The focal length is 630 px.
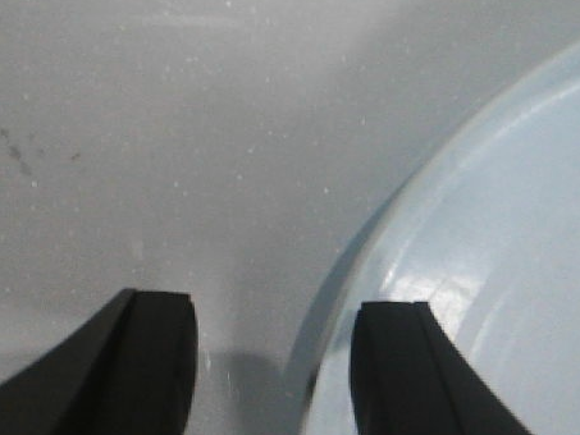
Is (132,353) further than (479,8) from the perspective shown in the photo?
No

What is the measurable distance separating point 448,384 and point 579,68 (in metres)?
0.081

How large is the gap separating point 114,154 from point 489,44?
81 millimetres

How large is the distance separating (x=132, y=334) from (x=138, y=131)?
44 millimetres

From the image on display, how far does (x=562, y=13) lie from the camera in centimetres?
13.3

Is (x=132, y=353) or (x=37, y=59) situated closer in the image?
(x=132, y=353)

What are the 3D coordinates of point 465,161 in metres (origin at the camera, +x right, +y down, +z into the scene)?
(0.038, -0.012, 0.136)

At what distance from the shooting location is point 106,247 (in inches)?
5.11

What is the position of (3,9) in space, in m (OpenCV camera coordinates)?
(-0.054, -0.039, 0.117)

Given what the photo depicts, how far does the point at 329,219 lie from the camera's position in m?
0.135

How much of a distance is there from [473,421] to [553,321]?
2.93 inches

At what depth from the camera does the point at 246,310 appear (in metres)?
0.137

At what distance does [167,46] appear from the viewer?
0.123 metres

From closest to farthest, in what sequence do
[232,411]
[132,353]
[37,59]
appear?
[132,353]
[37,59]
[232,411]

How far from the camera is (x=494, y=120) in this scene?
13.5 cm

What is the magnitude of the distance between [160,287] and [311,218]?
0.035m

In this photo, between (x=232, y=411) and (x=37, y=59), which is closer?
(x=37, y=59)

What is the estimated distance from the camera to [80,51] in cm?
12.0

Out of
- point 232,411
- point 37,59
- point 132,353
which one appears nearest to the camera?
point 132,353

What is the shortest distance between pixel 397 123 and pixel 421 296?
0.039 metres

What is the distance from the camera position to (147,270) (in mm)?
132

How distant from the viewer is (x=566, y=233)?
14.2cm

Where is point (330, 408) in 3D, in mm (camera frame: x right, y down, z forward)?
(9, 42, 141)
